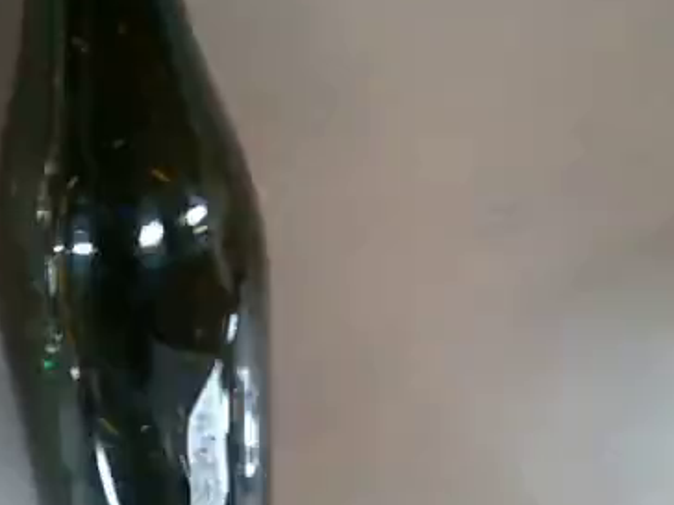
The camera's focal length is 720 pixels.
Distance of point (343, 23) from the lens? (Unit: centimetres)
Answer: I'd say 26.2 centimetres.
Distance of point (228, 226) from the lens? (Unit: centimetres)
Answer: I'd say 19.9 centimetres.
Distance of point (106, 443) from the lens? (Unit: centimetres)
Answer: I'd say 19.6 centimetres.
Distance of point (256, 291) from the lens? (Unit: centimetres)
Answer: I'd say 21.3 centimetres.
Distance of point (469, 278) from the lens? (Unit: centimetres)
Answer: I'd say 34.6 centimetres.
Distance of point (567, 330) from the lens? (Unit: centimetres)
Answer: I'd say 39.7 centimetres.
